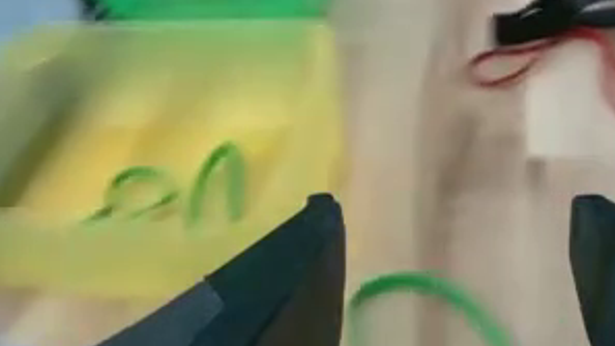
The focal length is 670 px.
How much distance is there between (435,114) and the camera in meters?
0.356

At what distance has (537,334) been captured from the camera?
0.262 metres

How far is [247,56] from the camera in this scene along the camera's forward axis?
0.347 m

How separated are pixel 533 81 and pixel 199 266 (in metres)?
0.201

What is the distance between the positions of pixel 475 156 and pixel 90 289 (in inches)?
7.46

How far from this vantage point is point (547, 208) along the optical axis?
299 mm

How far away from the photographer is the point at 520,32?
371mm

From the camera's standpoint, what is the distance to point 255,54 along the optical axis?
13.53 inches

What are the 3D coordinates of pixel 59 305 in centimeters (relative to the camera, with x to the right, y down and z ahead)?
(-11.2, 5.9, 33.1)

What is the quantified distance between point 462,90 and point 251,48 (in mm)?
117

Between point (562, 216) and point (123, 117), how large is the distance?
25.2 centimetres

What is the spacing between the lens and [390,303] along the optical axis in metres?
0.288

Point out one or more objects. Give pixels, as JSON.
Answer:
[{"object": "green rubber band", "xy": [431, 332]}]

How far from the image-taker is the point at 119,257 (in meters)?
0.286

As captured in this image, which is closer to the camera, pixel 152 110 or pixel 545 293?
pixel 545 293

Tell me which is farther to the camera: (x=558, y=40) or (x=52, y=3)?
(x=52, y=3)

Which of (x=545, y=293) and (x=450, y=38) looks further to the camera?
(x=450, y=38)

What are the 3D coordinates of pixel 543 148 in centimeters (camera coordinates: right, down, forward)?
(11.8, -1.2, 32.2)
